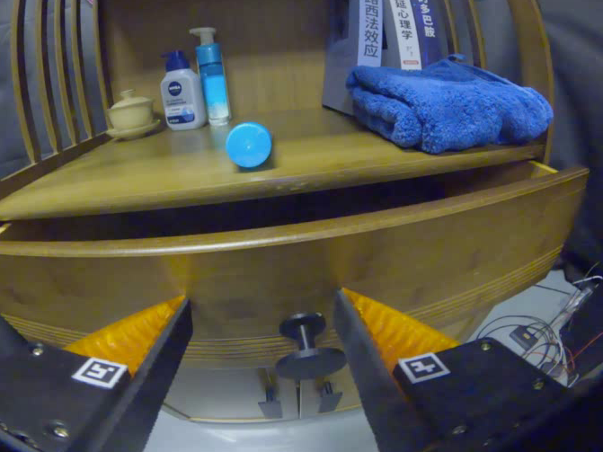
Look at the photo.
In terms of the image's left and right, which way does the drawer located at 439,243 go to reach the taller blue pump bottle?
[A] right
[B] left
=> [B] left
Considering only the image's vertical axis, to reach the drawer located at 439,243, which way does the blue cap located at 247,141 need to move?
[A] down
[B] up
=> [A] down
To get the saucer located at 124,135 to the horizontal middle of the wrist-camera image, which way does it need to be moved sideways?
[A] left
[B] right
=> [B] right
